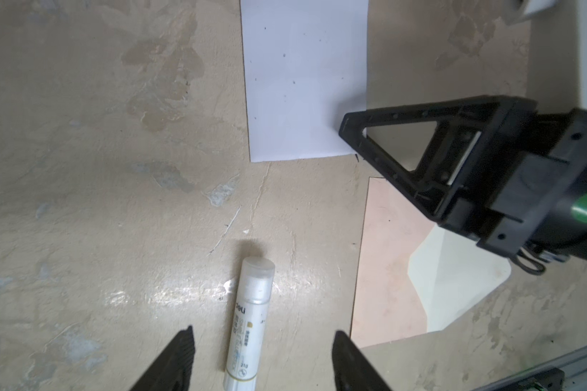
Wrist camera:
(1) Which side of the fingers is the paper at [304, 38] on, and how far over, in cm? Tell me briefly.
Solution: Best guess: 3.4 cm right.
(2) From the tips of the fingers, how far is it to the white tube at [256, 276], in cm? Tell me briefly.
Solution: roughly 8.3 cm
(3) How far vertically does the paper at [304, 38] sit from the gripper's forward line, in the gripper's own frame, in cm? Tell me briefly.
Solution: Move 11.2 cm up.
